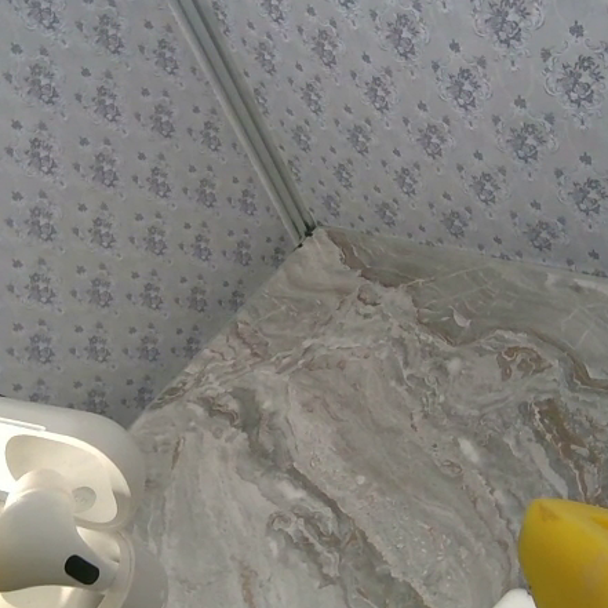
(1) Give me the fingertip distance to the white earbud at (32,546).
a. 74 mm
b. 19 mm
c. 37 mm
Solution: c.
